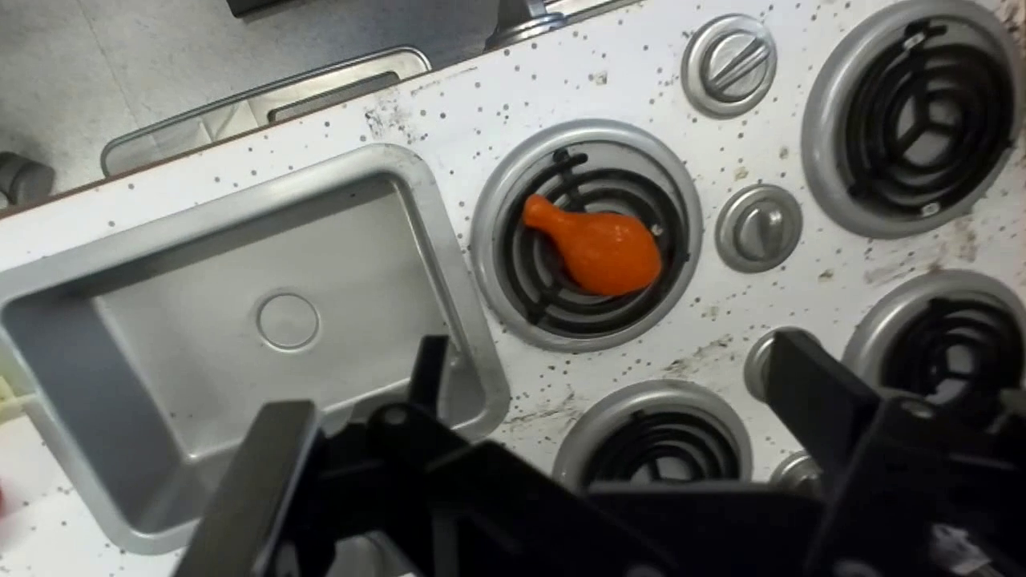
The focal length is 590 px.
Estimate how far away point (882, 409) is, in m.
0.119
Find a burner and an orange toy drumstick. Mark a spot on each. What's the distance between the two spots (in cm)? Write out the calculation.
Burner: at (617, 187), depth ≈ 31.6 cm
Orange toy drumstick: at (608, 252), depth ≈ 30.5 cm
Offset across the image ≈ 3.6 cm
Depth offset = 31.6 − 30.5 = 1.1 cm
Distance = √(offset across the image² + depth offset²) = √(3.6² + 1.1²) = 3.8 cm
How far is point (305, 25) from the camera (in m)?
0.801
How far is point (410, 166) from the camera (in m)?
0.296
